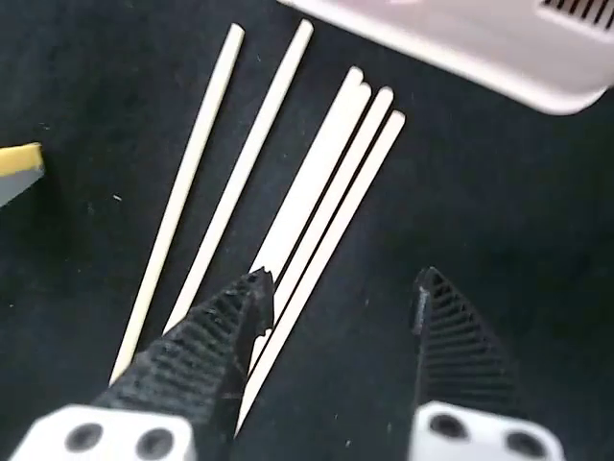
> How far does the camera sit from pixel (65, 396) (mm)?
191
> How far into the scene is pixel (310, 351), counting from the camera (mm)?
180
> Please report the distance between the lens and pixel (239, 133). (in mm)
172
> depth of pixel (342, 85)
(in mm)
169
